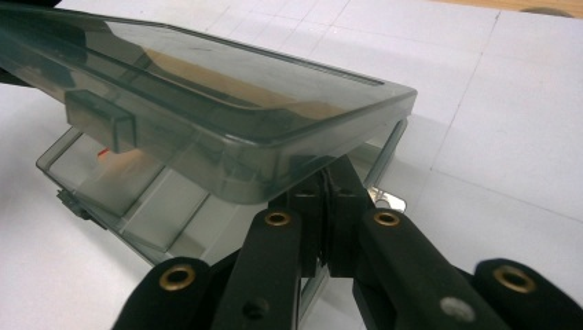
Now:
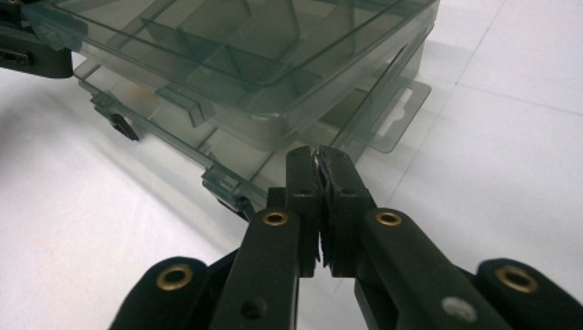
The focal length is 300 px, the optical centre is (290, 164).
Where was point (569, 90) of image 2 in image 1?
[537, 181]
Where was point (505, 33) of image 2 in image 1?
[476, 111]
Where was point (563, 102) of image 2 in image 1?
[532, 194]
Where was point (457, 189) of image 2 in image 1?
hidden
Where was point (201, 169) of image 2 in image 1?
hidden
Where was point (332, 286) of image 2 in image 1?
out of view
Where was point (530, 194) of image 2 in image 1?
hidden
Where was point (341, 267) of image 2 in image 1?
on the gripper
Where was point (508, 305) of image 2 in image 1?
on the gripper
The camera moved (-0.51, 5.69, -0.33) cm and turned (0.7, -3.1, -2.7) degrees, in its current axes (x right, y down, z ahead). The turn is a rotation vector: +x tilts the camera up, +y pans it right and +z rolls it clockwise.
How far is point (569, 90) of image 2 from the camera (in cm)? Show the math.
Same point in image 1: (537, 181)
Lens distortion: small
Corrected for the turn = (537, 181) rotated by (-0.7, 3.1, 2.7) degrees = (565, 198)
Shift in y = 198 - 90 = 108 px
Pixels from centre = 198 - 164 = 34 px
Depth = (focal length * move down - pixels from centre * move ahead) / shift = (300 * 5.69 - 34 * (-0.33)) / 108 = (1707 - (-11.22)) / 108 = 1718.22 / 108 = 15.9 cm
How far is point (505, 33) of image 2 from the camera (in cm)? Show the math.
Same point in image 1: (476, 111)
Lens distortion: small
Corrected for the turn = (476, 111) rotated by (-0.7, 3.1, 2.7) degrees = (501, 122)
Shift in y = 122 - 33 = 89 px
Pixels from centre = 122 - 164 = -42 px
Depth = (focal length * move down - pixels from centre * move ahead) / shift = (300 * 5.69 - (-42) * (-0.33)) / 89 = (1707 - 13.86) / 89 = 1693.14 / 89 = 19.0 cm
